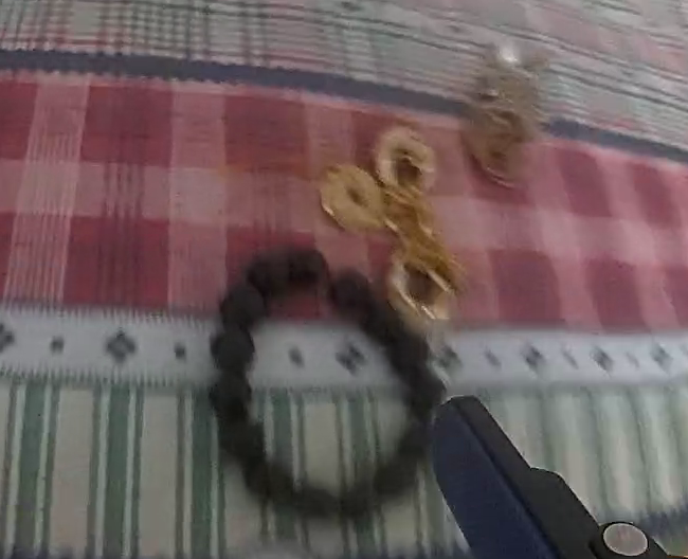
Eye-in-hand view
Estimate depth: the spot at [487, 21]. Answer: Roughly 292 millimeters.
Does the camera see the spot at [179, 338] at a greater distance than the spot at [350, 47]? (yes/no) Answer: No.
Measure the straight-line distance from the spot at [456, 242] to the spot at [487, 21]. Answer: Roughly 132 millimeters.
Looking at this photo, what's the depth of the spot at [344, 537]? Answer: Roughly 168 millimeters.
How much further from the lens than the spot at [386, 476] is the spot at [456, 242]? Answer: Roughly 48 millimeters.
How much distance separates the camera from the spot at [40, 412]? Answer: Roughly 154 millimeters.
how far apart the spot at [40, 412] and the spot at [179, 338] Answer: Roughly 43 millimeters.
